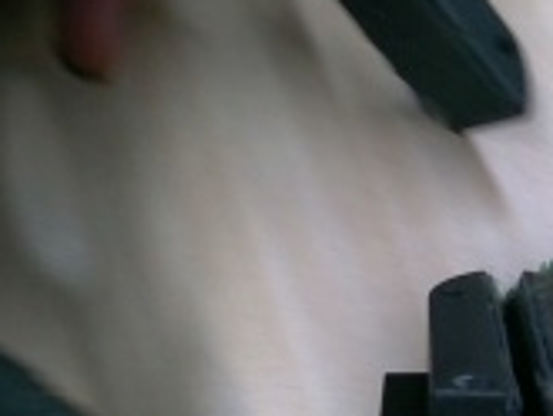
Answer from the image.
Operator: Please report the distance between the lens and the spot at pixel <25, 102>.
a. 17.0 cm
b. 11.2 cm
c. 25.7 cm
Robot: a
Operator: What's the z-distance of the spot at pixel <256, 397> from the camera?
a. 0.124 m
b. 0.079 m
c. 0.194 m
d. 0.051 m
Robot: a
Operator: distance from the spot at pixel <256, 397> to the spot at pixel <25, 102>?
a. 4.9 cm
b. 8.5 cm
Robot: b
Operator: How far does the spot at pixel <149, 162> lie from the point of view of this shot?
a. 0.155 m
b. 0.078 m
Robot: a
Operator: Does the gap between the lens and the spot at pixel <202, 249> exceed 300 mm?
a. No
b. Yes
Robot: a
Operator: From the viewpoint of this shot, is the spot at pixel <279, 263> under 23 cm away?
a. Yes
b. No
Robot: a
